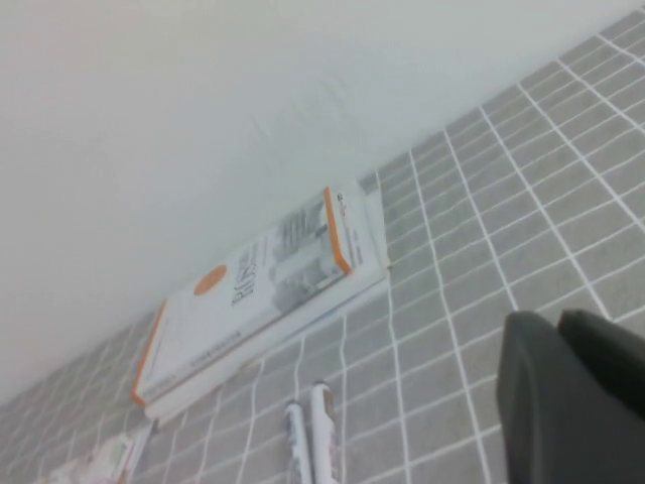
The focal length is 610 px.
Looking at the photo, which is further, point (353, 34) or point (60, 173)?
point (60, 173)

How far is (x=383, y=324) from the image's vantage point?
50.7 centimetres

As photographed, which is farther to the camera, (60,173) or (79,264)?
(79,264)

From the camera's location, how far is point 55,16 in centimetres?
69.8

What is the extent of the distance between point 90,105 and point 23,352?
1.456 feet

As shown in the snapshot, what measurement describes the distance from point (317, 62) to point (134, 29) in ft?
0.696

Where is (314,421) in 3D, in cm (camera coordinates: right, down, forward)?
(0.0, 12.6, 44.2)

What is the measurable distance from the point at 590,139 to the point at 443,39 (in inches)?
9.52

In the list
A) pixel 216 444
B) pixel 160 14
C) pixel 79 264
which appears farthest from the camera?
pixel 79 264

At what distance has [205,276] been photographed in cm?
74.8

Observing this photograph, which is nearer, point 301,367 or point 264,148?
point 301,367

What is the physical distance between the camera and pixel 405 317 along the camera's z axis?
0.494m

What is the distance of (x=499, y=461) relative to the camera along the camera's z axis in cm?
33.7

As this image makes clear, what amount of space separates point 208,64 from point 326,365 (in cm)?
39.9

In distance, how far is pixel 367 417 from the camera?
0.432 metres

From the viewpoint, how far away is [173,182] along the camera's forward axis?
80.0 centimetres

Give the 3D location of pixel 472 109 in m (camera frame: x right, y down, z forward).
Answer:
(0.189, -0.167, 0.732)

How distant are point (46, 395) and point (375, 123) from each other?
63.3 centimetres

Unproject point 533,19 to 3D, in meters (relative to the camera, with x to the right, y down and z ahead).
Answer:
(0.243, -0.254, 0.681)

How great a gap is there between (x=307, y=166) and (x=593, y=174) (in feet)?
1.242

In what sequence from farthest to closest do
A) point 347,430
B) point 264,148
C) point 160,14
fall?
point 264,148
point 160,14
point 347,430

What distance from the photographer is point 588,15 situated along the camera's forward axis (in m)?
0.675

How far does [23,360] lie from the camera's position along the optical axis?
3.204 ft
